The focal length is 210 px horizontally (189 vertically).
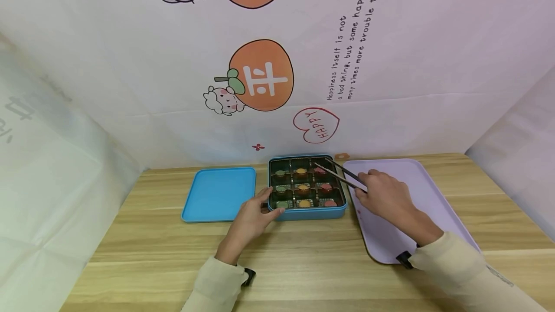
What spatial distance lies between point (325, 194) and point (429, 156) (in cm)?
36.1

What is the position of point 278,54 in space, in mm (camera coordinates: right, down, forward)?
(11, -197, 361)

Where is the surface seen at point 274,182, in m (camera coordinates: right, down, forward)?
(0.006, 0.082, 0.573)

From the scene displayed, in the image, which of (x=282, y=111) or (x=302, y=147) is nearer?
(x=282, y=111)

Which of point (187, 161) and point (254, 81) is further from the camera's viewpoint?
point (187, 161)

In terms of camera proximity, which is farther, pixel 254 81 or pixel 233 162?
pixel 233 162

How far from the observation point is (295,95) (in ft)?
1.423

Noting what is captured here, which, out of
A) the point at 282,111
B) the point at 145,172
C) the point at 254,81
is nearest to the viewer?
the point at 254,81

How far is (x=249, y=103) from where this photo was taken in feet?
1.474

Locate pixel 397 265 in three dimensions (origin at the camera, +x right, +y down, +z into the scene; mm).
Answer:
(253, 247, 415)

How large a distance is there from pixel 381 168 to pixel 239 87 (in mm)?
420

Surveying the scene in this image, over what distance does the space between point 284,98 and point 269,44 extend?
0.120m

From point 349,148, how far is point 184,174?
0.505 metres

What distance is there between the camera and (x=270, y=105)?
45.3 centimetres

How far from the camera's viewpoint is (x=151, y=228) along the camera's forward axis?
516 millimetres

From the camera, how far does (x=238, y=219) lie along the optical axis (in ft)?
1.312

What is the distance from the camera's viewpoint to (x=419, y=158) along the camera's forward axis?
0.620 metres

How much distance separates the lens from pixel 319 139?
0.557 m

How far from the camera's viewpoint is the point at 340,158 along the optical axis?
2.083 ft

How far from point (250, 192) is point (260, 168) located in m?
0.117

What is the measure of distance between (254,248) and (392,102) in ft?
1.566

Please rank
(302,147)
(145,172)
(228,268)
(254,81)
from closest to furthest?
(228,268) < (254,81) < (302,147) < (145,172)

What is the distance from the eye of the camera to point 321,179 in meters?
0.563
